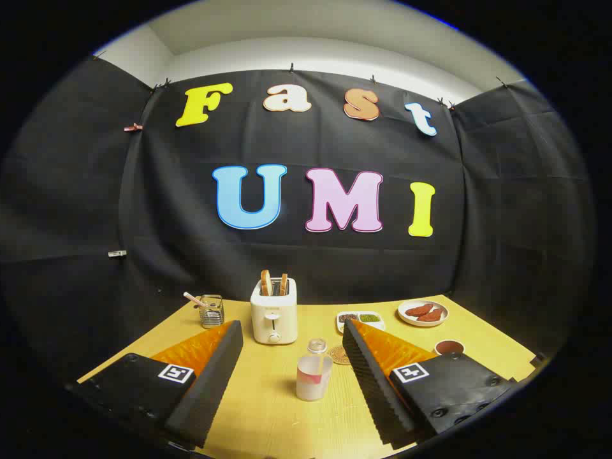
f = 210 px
1. Camera distance of pixel (187, 185)? Answer in centimeters.
80.3 cm
2. Find the distance between pixel (313, 389) and the camera. Answer in centimeters.
26.7 cm
3. Please report the distance between the lens and pixel (298, 334). Answer in centimeters.
56.2 cm
4. hey which is further back, pixel (389, 249) or pixel (389, 331)
Pixel (389, 249)
5. Give me the range from the camera to pixel (416, 229). Answer in centimeters.
91.8 cm
6. Give me the range from the camera to pixel (306, 247). Answer in centimeters.
86.8 cm
